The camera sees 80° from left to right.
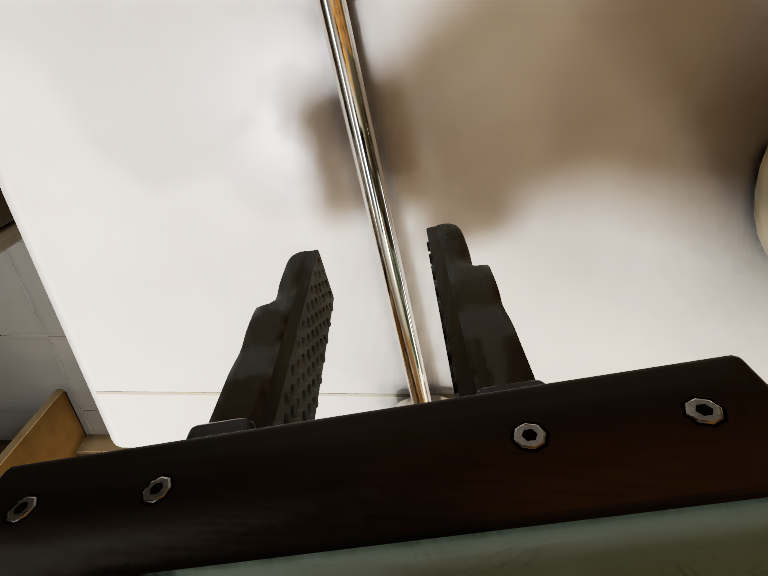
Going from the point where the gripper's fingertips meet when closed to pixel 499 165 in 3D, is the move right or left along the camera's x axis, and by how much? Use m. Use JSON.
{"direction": "right", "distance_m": 0.051}

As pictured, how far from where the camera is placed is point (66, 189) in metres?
0.199

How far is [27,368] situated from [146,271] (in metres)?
1.533

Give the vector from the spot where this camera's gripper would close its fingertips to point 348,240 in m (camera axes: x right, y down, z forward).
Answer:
(-0.014, -0.014, 0.060)

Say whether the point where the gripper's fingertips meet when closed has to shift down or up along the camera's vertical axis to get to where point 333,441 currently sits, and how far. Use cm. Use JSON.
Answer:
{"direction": "down", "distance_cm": 2.9}

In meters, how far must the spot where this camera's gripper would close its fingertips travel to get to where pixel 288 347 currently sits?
0.054

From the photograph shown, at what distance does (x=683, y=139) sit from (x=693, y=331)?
106 millimetres

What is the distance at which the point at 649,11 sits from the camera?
0.164 m

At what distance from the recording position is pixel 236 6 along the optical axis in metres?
0.163

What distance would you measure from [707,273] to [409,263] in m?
0.144

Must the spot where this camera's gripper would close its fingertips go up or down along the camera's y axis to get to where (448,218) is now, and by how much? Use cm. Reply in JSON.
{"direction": "up", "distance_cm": 2.3}

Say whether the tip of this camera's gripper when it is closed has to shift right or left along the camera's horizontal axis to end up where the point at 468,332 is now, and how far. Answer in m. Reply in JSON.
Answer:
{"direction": "right", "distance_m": 0.020}

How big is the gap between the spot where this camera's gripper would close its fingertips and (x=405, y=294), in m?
0.052

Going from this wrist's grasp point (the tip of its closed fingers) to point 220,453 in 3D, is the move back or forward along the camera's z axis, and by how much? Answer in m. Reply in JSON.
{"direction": "back", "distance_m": 0.086}

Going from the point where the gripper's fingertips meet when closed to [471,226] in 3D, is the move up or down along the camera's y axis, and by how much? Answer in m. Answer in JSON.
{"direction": "up", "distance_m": 0.020}

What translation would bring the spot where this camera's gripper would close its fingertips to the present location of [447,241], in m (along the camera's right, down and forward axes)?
(0.020, -0.006, -0.020)

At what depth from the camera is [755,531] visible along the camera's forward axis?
4.3 cm

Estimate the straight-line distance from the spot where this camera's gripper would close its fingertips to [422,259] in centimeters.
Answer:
6.8

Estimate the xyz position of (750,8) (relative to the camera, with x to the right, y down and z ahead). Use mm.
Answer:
(131, -100, 164)

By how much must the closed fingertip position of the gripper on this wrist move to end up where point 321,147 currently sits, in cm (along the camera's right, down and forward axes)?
(-2.4, -5.0, 3.7)
